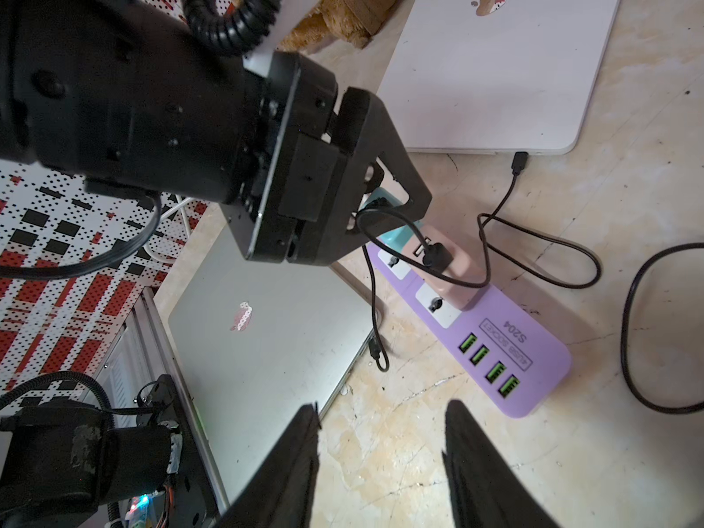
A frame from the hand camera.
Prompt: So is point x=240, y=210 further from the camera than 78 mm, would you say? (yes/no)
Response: Yes.

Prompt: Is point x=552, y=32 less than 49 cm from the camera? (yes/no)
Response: Yes.

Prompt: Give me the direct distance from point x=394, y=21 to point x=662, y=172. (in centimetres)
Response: About 35.5 cm, straight-line.

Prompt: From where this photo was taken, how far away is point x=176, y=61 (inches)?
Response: Point x=176, y=61 sits about 3.8 in away.

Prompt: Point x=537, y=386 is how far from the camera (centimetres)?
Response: Roughly 15.2 cm from the viewpoint.

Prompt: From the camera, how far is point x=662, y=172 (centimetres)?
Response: 16.8 cm or so.

